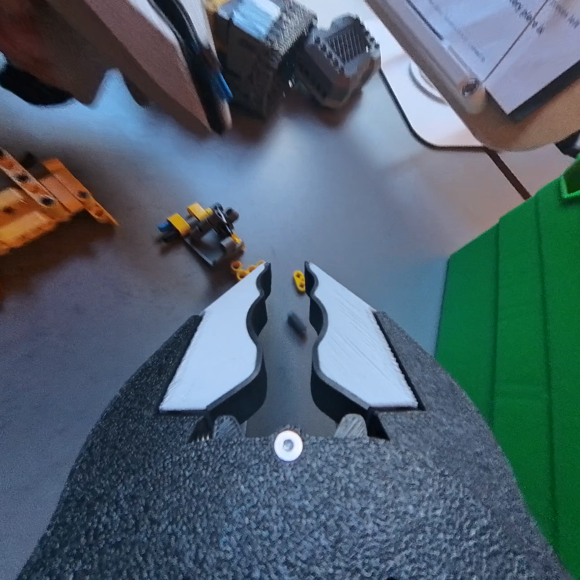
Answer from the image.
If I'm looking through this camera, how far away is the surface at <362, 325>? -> about 90 mm
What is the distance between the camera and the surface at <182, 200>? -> about 181 mm
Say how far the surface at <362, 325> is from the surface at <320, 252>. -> about 116 mm
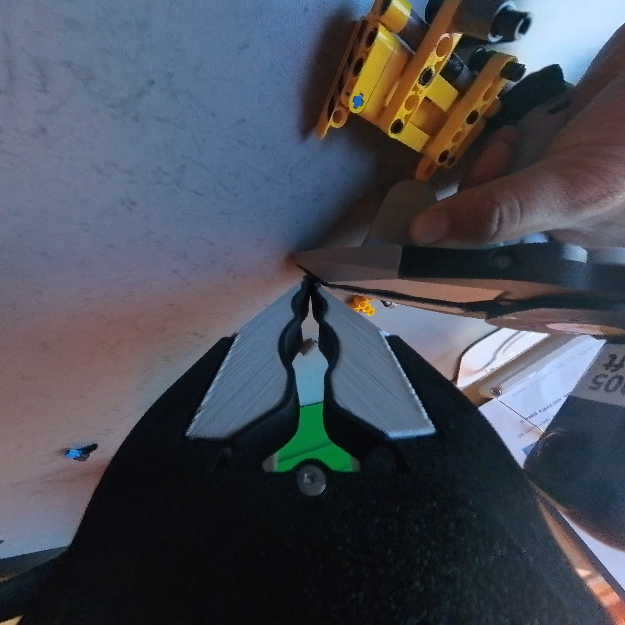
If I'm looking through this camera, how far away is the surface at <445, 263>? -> about 105 mm
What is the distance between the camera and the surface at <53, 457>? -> about 196 mm
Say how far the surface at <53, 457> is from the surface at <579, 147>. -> about 343 mm
